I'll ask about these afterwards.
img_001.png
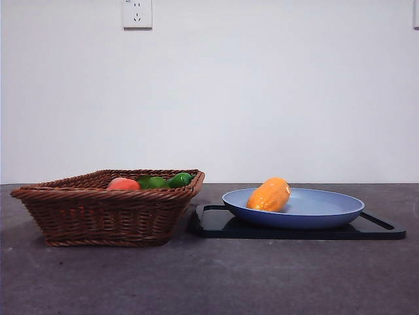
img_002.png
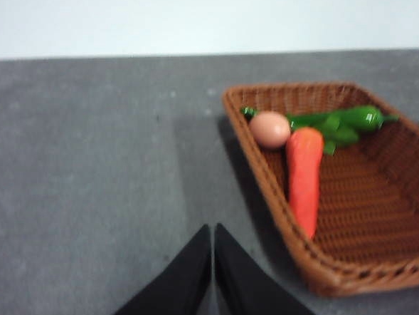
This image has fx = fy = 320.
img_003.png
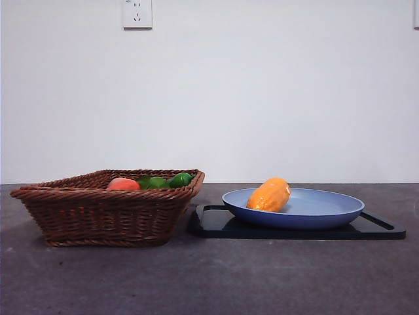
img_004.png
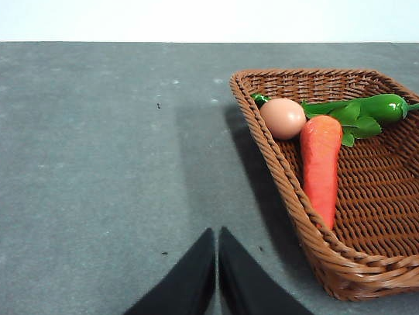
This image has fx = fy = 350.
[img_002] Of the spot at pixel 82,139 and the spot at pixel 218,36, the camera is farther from the spot at pixel 218,36.
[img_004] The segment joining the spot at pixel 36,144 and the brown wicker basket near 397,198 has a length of 14 in.
